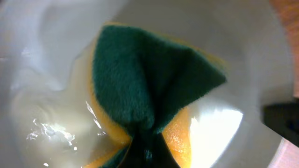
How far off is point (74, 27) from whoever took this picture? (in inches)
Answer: 3.5 inches
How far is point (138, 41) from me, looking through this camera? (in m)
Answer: 0.100 meters
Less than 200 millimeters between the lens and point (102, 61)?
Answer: yes
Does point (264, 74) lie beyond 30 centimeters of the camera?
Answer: no
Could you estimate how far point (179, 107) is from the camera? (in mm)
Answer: 108 millimeters
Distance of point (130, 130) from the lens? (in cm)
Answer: 9.7 centimeters
